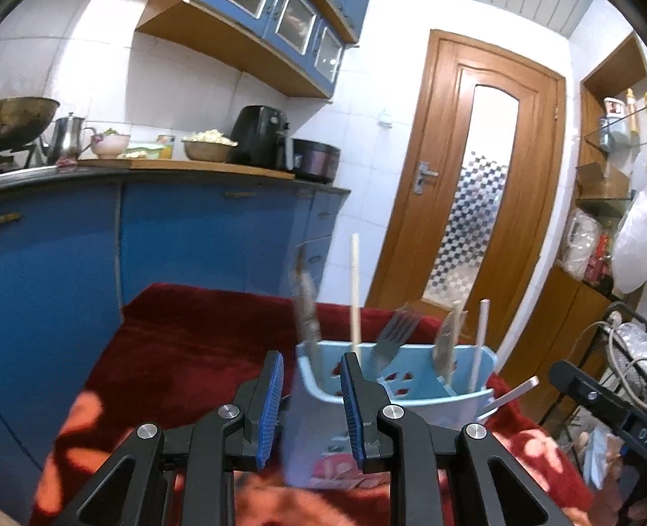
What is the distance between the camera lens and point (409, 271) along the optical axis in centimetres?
147.2

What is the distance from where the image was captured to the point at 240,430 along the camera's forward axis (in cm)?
6.8

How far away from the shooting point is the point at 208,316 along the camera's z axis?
36.1 cm

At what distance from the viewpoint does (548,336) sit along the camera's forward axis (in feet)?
2.85

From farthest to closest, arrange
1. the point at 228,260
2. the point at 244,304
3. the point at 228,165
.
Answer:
the point at 228,260 > the point at 228,165 > the point at 244,304

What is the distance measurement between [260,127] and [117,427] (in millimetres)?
1088

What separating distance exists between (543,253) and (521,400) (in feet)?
2.57

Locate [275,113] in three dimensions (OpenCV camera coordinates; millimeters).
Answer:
(-192, -627, 1010)

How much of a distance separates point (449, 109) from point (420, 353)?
147.7 centimetres

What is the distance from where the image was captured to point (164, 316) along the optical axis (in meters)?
0.33

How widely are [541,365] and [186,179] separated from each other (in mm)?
1406

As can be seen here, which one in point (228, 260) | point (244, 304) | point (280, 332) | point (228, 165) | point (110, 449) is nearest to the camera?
point (110, 449)

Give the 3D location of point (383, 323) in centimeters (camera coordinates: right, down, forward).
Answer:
(10.8, 10.6, 47.2)

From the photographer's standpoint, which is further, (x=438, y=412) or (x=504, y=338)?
(x=504, y=338)

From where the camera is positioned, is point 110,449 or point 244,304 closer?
point 110,449

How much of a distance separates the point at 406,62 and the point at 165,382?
5.720ft

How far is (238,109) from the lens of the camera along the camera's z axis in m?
1.20

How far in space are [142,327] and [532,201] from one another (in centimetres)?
163.8

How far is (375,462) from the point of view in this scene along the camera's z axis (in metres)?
0.06

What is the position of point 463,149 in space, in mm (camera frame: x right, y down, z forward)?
(740, -614, 1229)

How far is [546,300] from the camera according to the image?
0.99 meters

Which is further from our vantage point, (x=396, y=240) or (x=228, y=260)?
(x=396, y=240)

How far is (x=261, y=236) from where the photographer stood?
91.3 cm
